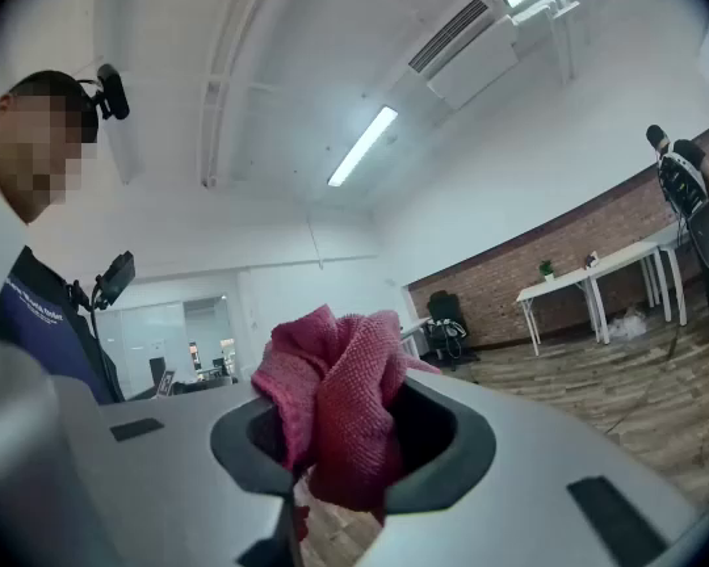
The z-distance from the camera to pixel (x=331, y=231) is 3.42 metres.
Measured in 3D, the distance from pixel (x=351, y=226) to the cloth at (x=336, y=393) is 3.81 metres.
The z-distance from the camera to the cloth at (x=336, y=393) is 0.07 metres.
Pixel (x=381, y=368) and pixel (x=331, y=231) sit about 3.50 metres from each other.
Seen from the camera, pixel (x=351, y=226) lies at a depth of 3.71 metres.
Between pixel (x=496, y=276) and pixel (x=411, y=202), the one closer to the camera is pixel (x=496, y=276).
